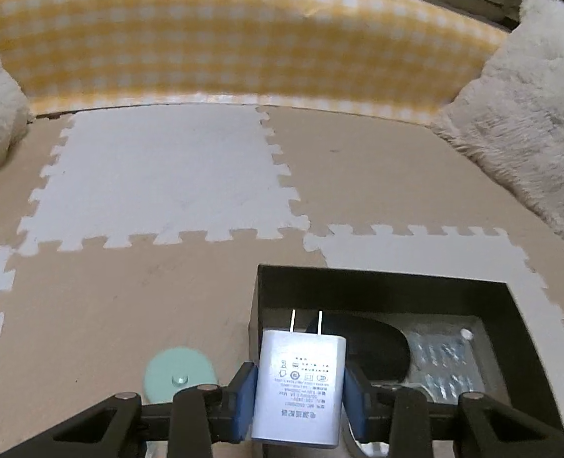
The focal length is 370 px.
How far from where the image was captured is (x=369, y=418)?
0.303 feet

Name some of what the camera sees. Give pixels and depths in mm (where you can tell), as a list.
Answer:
- black oval case [374,342]: 244 mm
- white charger [299,390]: 130 mm
- floor mat [111,300]: 272 mm
- clear blister tray [444,360]

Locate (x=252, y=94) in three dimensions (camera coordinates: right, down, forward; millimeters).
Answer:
(-47, -213, 564)

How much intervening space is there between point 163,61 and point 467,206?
18.46 inches

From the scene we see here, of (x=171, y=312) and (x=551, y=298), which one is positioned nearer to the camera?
(x=171, y=312)

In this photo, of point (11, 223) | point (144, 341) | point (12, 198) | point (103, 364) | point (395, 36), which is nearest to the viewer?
point (103, 364)

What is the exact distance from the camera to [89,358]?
0.23m

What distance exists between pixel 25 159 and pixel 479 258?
0.57 m

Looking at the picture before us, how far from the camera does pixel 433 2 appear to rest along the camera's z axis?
142.8 cm

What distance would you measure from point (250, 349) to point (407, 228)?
0.23m

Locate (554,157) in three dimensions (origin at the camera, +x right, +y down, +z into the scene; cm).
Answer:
(40.2, -12.5, 44.4)

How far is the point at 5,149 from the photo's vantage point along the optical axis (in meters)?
0.38

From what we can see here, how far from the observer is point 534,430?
0.07 metres

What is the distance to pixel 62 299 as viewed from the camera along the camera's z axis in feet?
0.86

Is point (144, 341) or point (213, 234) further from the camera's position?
point (213, 234)

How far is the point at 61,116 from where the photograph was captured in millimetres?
484

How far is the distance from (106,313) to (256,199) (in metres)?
0.19

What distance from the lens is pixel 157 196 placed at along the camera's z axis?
372 millimetres
